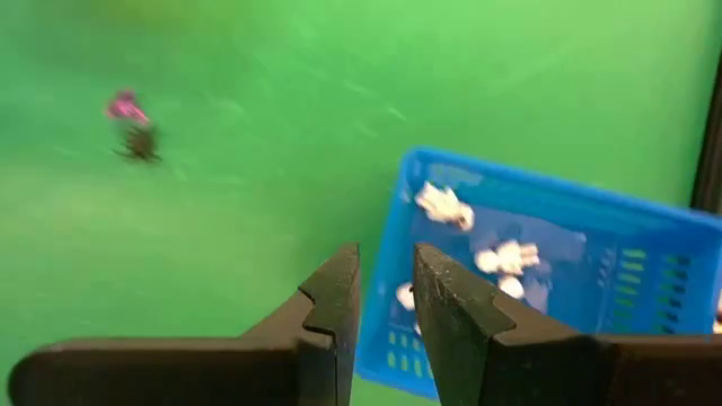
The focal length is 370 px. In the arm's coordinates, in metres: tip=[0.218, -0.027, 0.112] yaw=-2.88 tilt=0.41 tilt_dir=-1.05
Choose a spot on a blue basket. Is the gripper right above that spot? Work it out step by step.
Blue basket: pixel (625, 277)
Going straight down, the gripper lands at: (396, 245)
Offset right in the picture ~ 0.131 m
Offset up in the picture ~ -0.023 m
Picture right, in the arm's axes = (cos(yaw), sin(yaw)) = (cos(-2.88), sin(-2.88)) = (-0.966, -0.259)
Picture up, in the arm's axes = (-sin(yaw), cos(yaw)) = (0.259, -0.966)
Move = offset right * picture right + offset up * picture up = 0.131 * (-0.966, -0.259) + (-0.023) * (0.259, -0.966) = (-0.133, -0.012) m
New position = tip + move = (0.218, -0.027) + (-0.133, -0.012) = (0.085, -0.039) m
Length of the move = sqrt((-0.133)**2 + (-0.012)**2) = 0.134 m
Lined up (within 0.02 m)? 0.134 >= 0.02, so no
